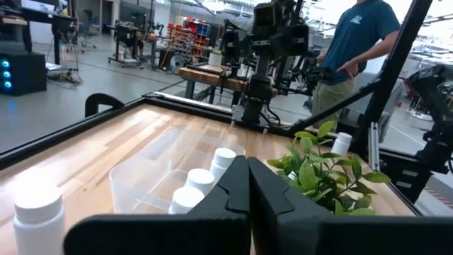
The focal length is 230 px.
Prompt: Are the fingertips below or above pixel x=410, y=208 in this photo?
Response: Above

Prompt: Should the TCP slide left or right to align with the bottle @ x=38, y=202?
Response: Left

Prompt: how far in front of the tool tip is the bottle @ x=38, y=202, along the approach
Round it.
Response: Approximately 8 cm

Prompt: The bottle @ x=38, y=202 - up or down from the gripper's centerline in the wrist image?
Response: Down

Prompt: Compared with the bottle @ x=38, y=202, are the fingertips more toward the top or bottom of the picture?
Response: Top

